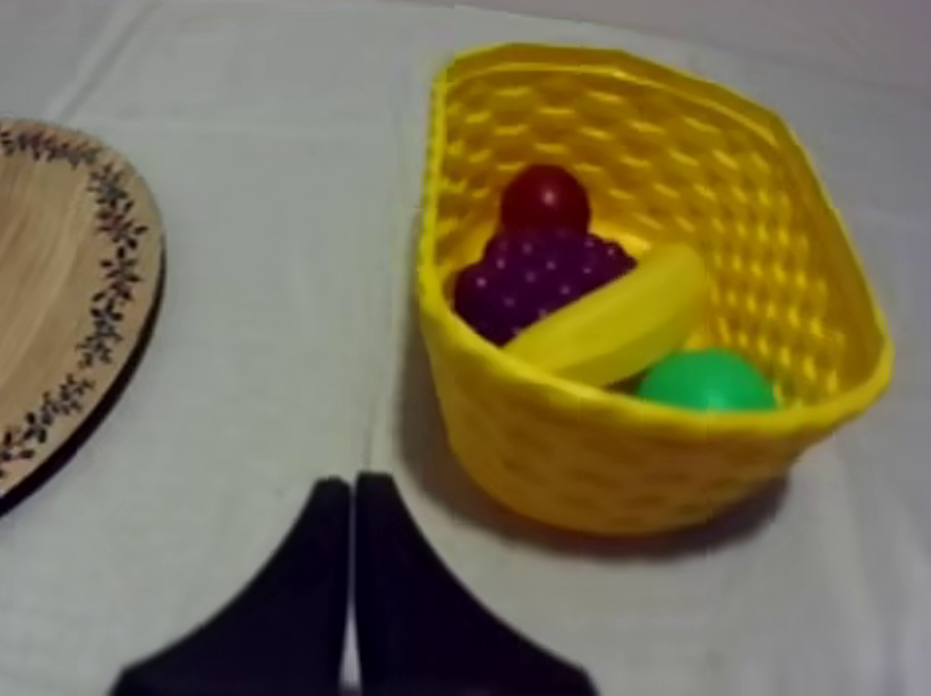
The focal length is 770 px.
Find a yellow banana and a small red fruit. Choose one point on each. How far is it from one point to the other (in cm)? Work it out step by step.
Yellow banana: pixel (615, 321), depth ≈ 29.2 cm
Small red fruit: pixel (544, 195), depth ≈ 36.4 cm
Gap in the image plane ≈ 6.4 cm
Depth gap = 36.4 − 29.2 = 7.2 cm
Straight-line distance = √(gap in the image plane² + depth gap²) = √(6.4² + 7.2²) = 9.6 cm
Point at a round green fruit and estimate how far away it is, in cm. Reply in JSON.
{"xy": [707, 380], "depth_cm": 28.1}
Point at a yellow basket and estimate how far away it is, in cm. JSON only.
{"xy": [624, 459], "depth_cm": 23.1}
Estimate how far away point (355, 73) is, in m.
0.50
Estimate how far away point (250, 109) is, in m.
0.47
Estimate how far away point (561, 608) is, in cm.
26.8
